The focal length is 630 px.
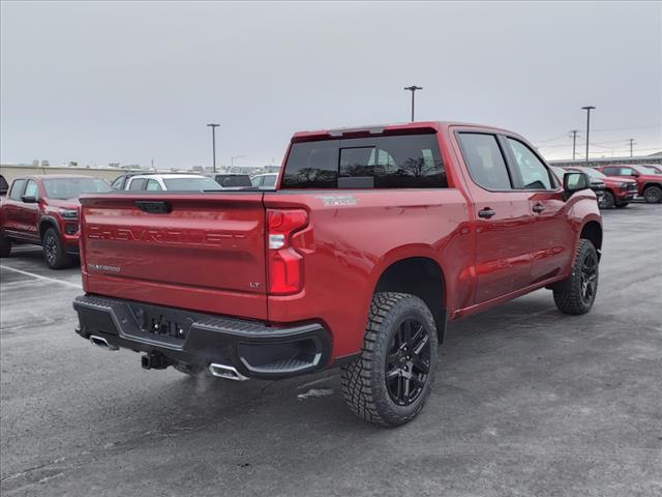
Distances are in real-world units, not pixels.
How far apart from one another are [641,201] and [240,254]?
106 feet

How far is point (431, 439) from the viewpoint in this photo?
379 centimetres

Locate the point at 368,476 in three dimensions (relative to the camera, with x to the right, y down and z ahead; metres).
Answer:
(0.20, 1.21, 3.35)

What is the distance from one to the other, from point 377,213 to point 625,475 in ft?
6.28

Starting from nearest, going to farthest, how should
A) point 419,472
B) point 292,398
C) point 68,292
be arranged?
point 419,472 < point 292,398 < point 68,292

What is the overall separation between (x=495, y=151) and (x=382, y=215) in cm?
202

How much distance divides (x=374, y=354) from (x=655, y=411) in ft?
6.44

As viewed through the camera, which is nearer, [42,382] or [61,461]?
[61,461]

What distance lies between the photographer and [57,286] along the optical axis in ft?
32.1

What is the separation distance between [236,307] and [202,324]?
0.21 m

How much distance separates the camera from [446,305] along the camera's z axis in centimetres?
441

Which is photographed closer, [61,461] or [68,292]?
[61,461]

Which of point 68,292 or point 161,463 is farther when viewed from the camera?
point 68,292

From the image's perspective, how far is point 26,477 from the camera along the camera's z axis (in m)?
3.48

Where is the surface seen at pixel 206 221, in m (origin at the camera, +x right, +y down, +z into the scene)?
(-0.67, -0.15, 3.41)

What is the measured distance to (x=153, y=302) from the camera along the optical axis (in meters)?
3.76

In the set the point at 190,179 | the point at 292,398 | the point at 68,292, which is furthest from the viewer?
the point at 190,179

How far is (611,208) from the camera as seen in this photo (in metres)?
27.2

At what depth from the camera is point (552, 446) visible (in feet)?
11.9

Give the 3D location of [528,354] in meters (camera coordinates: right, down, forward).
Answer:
(1.70, 0.91, 5.44)

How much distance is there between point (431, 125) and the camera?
4.75 metres

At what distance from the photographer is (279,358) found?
328cm

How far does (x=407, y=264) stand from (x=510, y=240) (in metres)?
1.32
